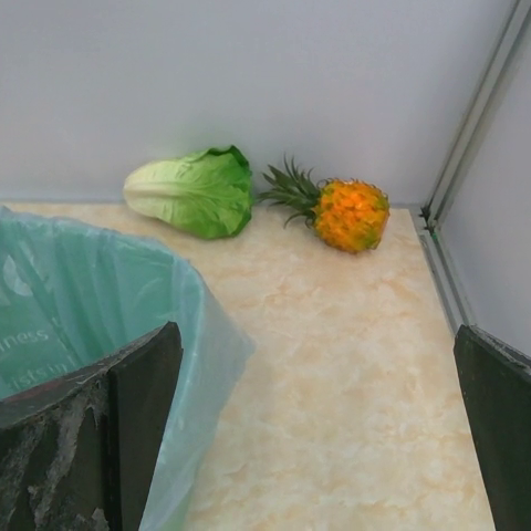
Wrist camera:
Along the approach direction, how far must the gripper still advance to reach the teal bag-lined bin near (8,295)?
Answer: Roughly 0.131 m ahead of the tips.
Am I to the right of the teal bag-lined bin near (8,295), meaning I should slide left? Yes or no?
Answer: Yes.
